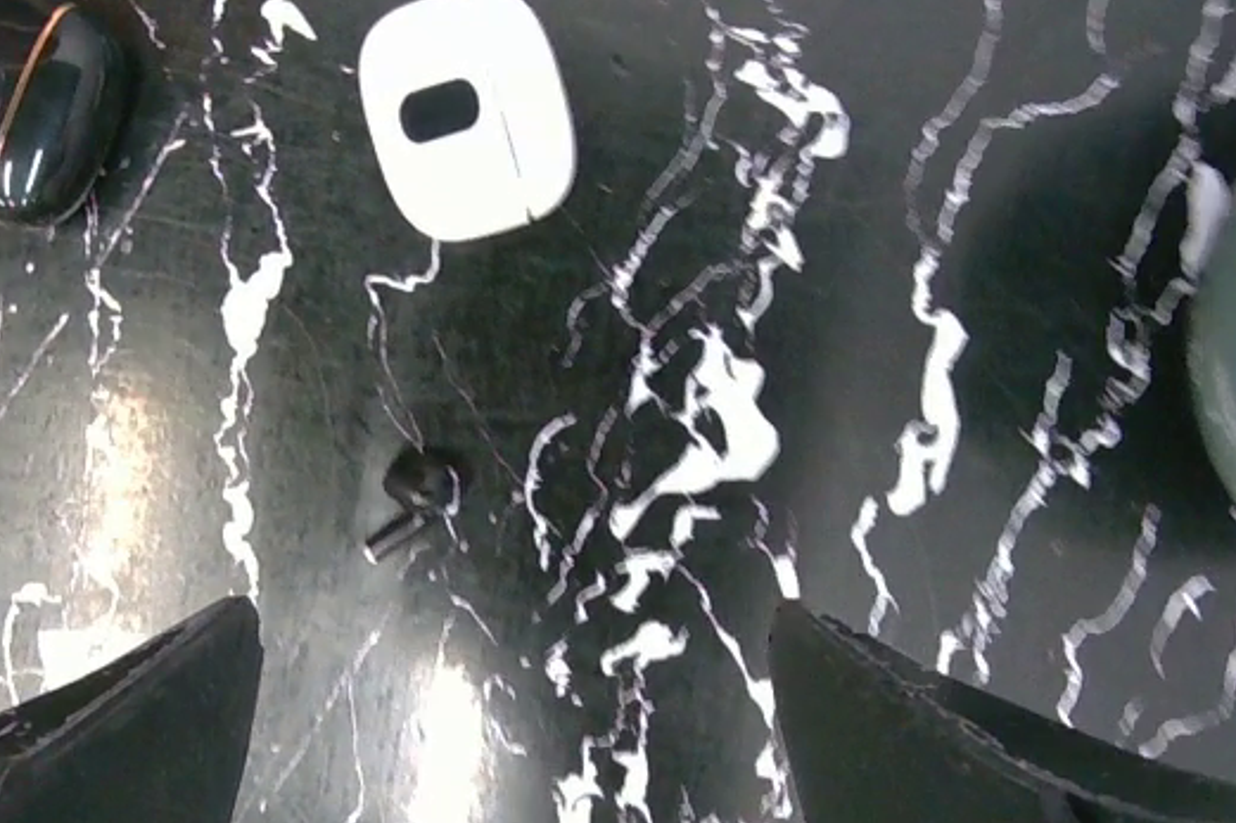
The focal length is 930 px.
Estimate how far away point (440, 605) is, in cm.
24.8
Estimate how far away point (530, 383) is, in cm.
23.9
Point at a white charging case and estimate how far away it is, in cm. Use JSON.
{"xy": [468, 179], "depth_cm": 21.0}
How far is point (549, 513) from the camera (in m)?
0.244
